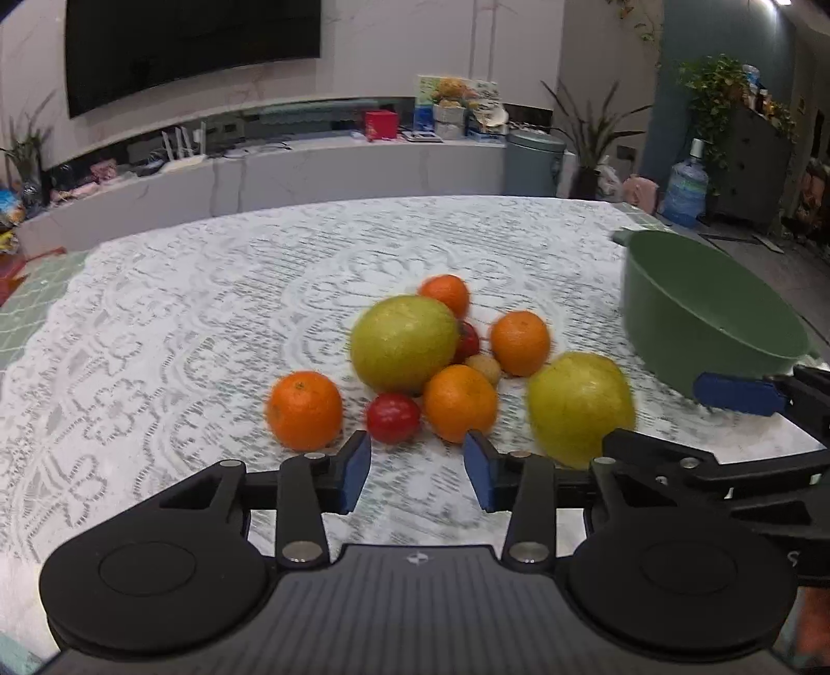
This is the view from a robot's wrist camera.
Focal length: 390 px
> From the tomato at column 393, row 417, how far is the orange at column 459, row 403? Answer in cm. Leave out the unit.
3.8
